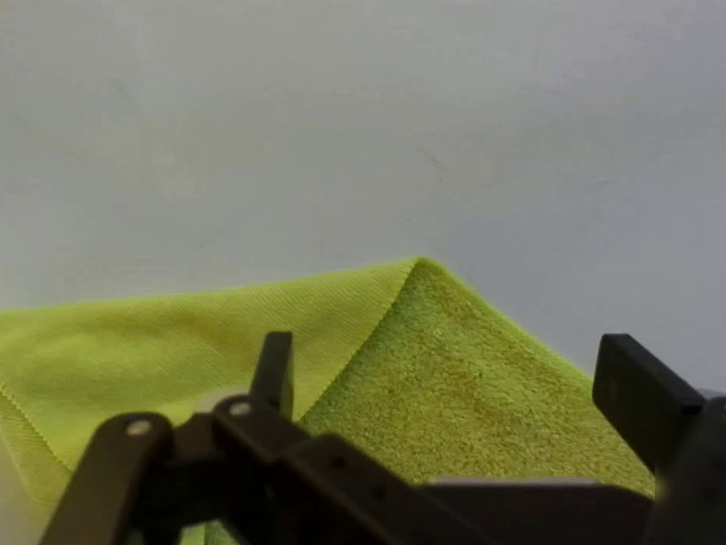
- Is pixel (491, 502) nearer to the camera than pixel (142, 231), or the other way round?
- pixel (491, 502)
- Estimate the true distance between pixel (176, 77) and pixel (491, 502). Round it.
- about 24 cm
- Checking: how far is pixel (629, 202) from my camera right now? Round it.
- about 24 cm
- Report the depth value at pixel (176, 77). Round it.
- about 27 cm
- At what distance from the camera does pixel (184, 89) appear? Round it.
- about 27 cm
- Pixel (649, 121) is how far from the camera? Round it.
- about 24 cm
